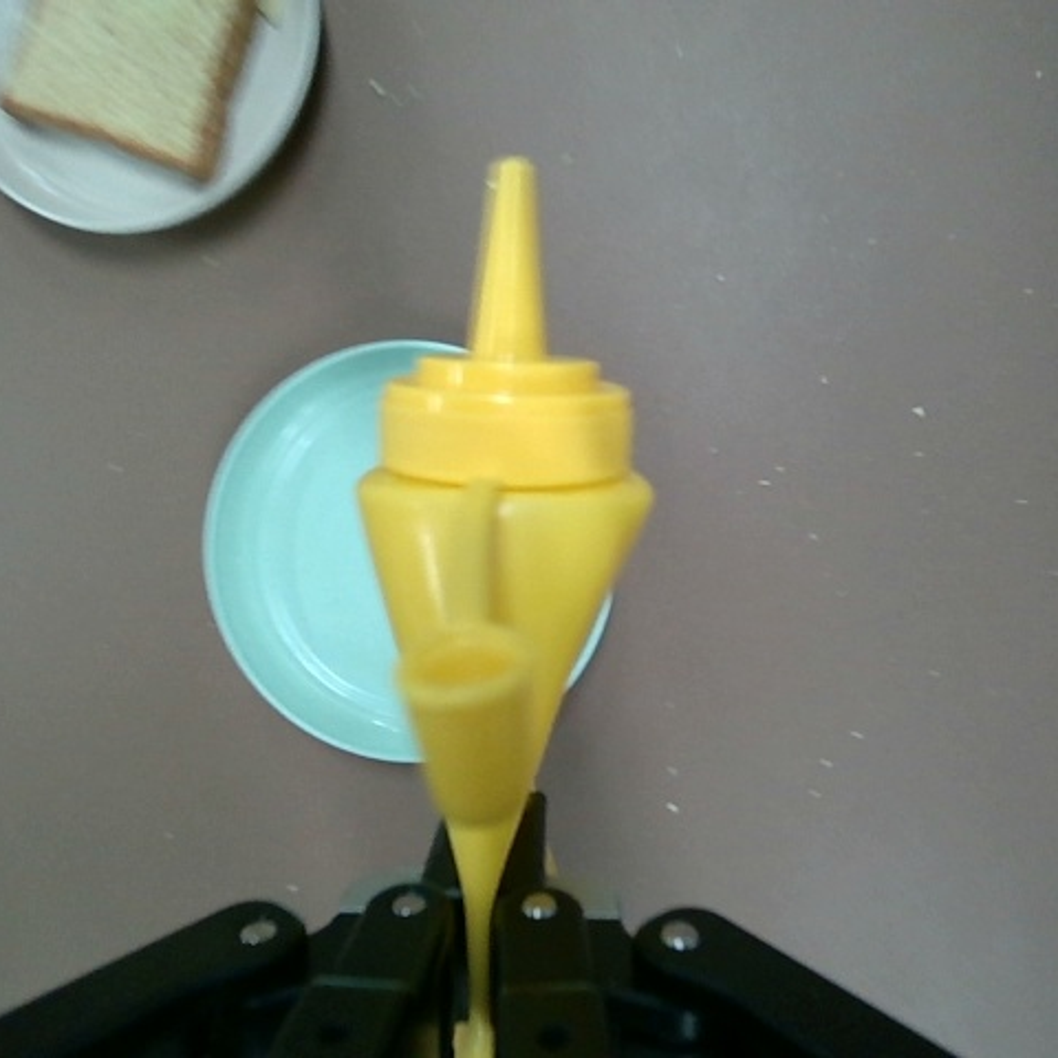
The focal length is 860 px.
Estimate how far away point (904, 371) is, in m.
0.398
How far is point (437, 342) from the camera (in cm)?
42.3
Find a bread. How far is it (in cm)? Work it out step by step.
Position in the image: (137, 76)
Opposite edges: (19, 36), (233, 92)
Size in pixels = √((233 - 19)² + (92 - 36)²) = 221 px
Actual size ≈ 11.3 cm
Distance from the camera = focal length · actual size / size in pixels = 860 · 11.3 / 221 = 44.0 cm
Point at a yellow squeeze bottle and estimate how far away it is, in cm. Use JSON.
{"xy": [503, 505], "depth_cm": 11.5}
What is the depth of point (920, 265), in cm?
39.6
